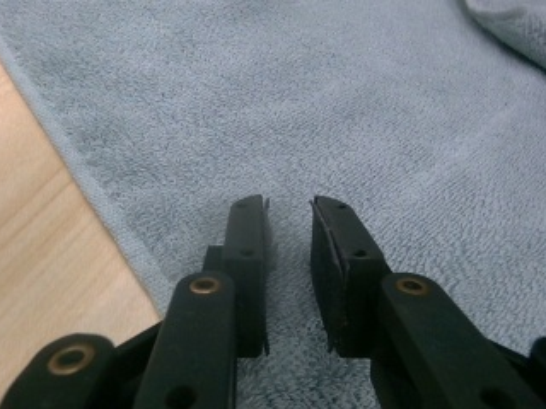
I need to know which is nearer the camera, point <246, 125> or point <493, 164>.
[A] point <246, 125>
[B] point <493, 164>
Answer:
[A] point <246, 125>
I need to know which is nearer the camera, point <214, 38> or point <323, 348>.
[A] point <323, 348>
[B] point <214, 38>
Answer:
[A] point <323, 348>
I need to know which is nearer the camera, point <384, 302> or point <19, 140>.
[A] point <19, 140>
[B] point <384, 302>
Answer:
[B] point <384, 302>
